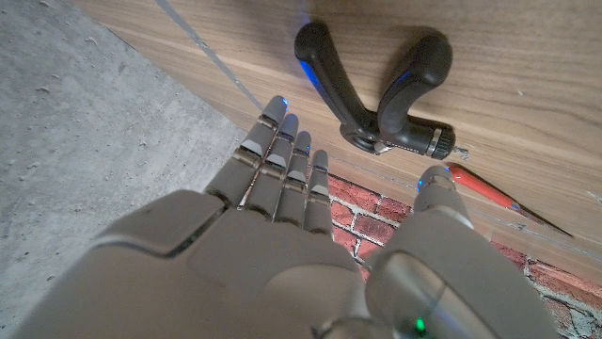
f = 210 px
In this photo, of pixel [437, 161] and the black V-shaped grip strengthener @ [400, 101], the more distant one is pixel [437, 161].
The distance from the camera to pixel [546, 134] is 125 millimeters.
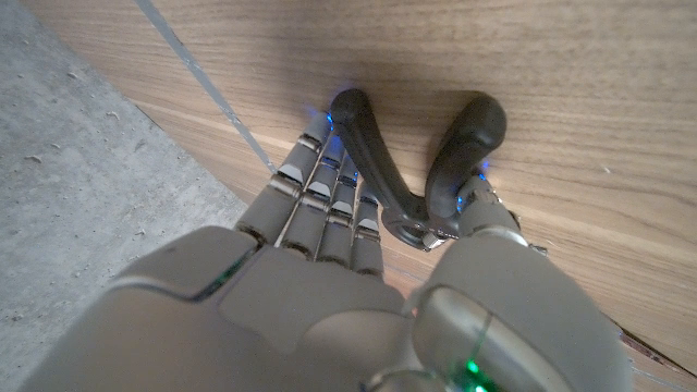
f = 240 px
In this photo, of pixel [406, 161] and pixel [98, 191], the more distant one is pixel [98, 191].
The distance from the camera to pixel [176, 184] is 408 millimeters.
